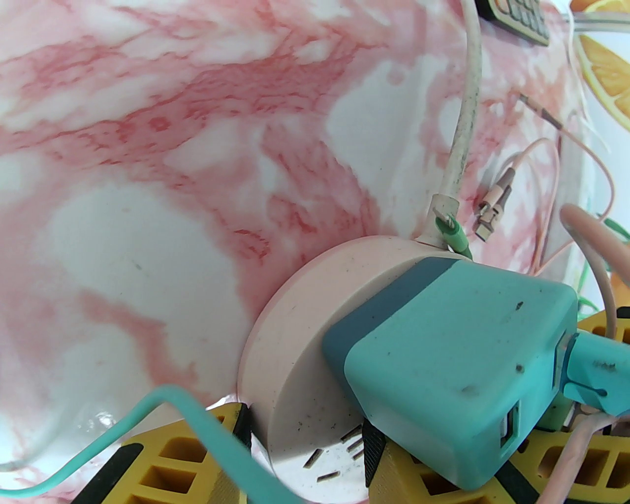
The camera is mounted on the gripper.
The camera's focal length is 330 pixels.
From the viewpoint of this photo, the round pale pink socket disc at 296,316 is 89 millimetres away.
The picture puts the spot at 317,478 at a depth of 90 millimetres.
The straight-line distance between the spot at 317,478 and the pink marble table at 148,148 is 110 millimetres.
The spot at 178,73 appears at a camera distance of 74 millimetres.
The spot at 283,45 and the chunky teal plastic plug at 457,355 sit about 95 millimetres from each other.
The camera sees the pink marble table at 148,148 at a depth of 75 millimetres.
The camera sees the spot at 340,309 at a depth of 82 millimetres.
